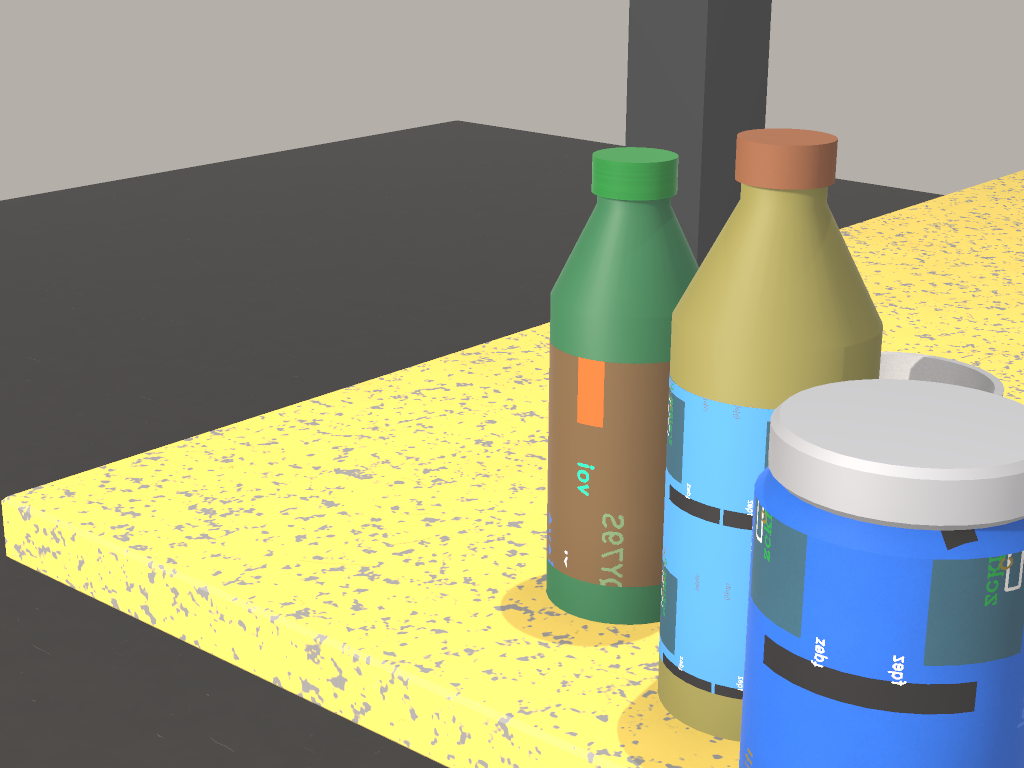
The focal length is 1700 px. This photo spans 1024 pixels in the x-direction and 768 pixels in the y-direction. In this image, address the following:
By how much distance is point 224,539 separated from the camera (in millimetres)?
687

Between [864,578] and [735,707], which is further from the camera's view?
[735,707]

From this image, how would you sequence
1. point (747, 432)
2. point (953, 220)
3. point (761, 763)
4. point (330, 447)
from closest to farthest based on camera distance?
point (761, 763) → point (747, 432) → point (330, 447) → point (953, 220)

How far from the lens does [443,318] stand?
13.409 ft

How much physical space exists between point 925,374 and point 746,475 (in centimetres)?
13.4

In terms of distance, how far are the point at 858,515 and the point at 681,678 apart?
171 mm

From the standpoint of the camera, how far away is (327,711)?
2269mm

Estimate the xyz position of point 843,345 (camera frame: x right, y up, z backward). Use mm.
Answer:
(98, 11, -499)

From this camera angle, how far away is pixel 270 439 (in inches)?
31.46

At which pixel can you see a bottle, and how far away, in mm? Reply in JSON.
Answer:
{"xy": [614, 391], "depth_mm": 589}

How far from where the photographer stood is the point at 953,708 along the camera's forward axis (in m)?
0.40

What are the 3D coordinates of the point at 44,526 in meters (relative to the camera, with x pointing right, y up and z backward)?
(-0.196, -0.060, -0.711)

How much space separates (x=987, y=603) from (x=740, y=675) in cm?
15.3

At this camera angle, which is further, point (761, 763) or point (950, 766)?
point (761, 763)

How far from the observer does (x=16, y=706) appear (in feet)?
7.47

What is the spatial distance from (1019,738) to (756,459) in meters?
0.13

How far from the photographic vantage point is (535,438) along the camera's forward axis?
0.80 metres

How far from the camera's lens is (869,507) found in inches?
15.21
